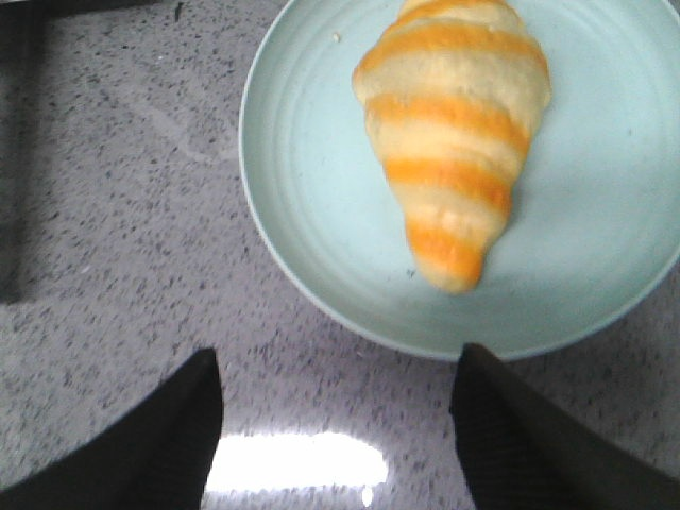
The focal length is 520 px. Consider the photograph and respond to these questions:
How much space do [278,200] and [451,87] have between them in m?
0.09

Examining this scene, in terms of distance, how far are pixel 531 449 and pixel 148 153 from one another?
24.9 centimetres

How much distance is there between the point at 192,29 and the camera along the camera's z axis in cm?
28.7

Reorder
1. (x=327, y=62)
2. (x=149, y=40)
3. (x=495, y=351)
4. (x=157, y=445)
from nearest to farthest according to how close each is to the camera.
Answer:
(x=157, y=445)
(x=495, y=351)
(x=327, y=62)
(x=149, y=40)

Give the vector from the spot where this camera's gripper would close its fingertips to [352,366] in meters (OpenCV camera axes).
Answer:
(0.003, 0.024, 0.122)

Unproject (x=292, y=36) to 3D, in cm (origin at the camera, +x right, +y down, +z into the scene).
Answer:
(-2.5, -10.2, 25.6)

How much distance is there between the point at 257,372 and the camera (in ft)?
0.80

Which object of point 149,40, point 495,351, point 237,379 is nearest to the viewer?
point 495,351

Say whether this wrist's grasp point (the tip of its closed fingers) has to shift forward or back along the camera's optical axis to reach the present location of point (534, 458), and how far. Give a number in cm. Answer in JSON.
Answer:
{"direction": "back", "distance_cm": 4.2}

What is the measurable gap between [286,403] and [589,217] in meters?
0.16

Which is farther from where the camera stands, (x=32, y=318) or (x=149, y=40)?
(x=149, y=40)

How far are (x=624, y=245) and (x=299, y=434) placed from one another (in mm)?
165

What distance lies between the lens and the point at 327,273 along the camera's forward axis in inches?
9.36

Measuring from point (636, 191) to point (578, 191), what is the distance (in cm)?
2.4

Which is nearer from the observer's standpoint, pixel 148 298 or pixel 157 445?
pixel 157 445

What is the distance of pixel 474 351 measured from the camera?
11.0 cm

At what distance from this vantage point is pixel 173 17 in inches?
11.40

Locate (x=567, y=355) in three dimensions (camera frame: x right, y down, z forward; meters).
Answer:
(0.098, 0.049, 0.229)

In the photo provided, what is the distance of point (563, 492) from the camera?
6.6cm

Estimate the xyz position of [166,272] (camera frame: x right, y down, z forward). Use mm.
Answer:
(-88, 14, 259)

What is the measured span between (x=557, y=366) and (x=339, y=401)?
3.83 inches

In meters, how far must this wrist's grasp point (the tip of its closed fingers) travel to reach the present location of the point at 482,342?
0.12

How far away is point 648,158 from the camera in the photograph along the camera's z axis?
0.23m

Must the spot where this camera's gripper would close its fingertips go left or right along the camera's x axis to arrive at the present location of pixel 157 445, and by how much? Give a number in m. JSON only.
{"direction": "left", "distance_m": 0.028}

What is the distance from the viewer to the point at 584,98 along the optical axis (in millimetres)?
247

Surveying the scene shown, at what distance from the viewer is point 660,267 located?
20.7 centimetres

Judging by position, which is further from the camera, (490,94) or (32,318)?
(32,318)
